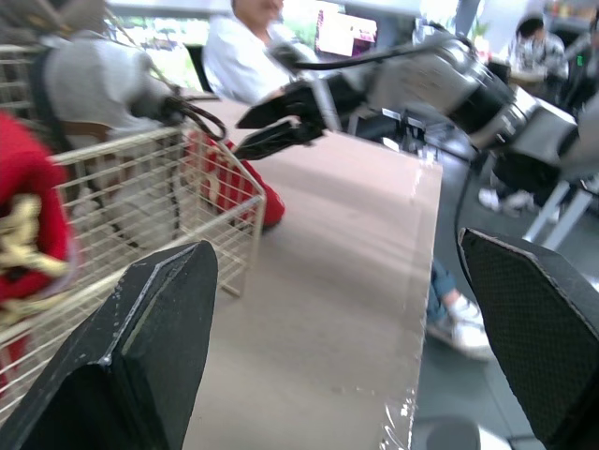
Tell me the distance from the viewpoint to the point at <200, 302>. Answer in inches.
3.4in
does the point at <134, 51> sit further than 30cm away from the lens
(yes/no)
No
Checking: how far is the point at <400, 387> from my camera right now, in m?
0.281m
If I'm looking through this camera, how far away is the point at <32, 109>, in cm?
21.6cm
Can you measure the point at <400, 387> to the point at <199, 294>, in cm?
24.5cm
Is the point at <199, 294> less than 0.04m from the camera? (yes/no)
No
